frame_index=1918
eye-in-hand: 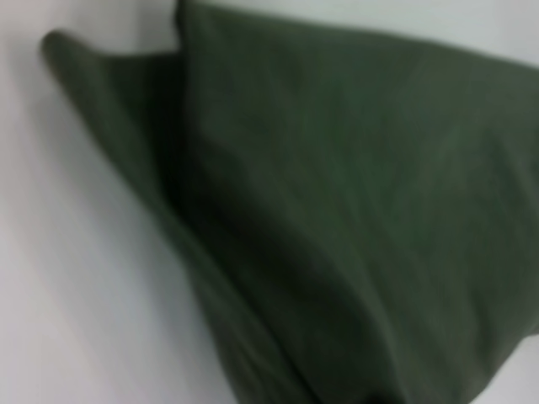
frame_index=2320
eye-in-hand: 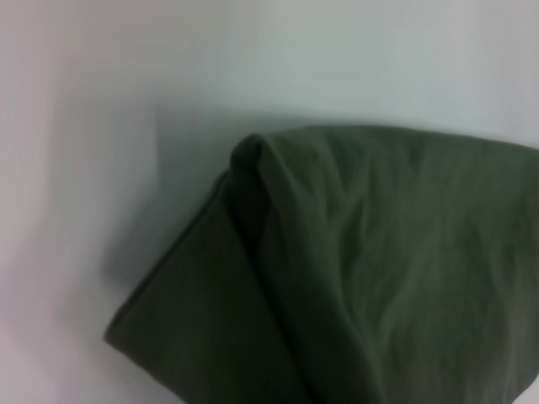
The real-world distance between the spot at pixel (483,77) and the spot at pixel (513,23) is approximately 3.8 in.
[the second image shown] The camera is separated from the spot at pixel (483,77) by 15.8 in.
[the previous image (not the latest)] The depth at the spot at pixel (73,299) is 7.2 in.
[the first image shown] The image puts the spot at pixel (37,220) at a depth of 7.0 in.
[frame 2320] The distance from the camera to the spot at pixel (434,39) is 13.4 in.
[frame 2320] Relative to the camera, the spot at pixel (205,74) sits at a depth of 8.0 in.
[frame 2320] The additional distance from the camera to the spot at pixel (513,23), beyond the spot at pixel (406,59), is 5.7 in.
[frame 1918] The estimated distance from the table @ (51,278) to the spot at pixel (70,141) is 2.0 in.
